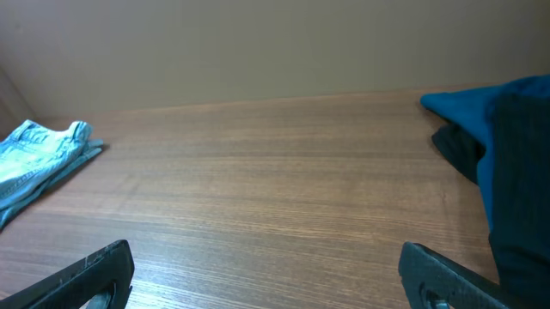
Prompt: How far would I have to move to get from point x=343, y=233 to point x=384, y=58 in a straight line? Measure in cm. Digits only.
Response: 38.1

Prompt: Estimate how far from the lens point x=225, y=227 is. Measure in cm. Digits only.
Response: 34.6

Prompt: Check whether point x=102, y=46 lies at a greater depth than point x=384, y=58. Return a boolean.
Response: true

Prompt: Need the closer of point x=474, y=247 and point x=147, y=216 to the camera.
Response: point x=474, y=247

Prompt: Quick one: point x=343, y=233 or point x=85, y=286, which is farther out from the camera?
Response: point x=343, y=233

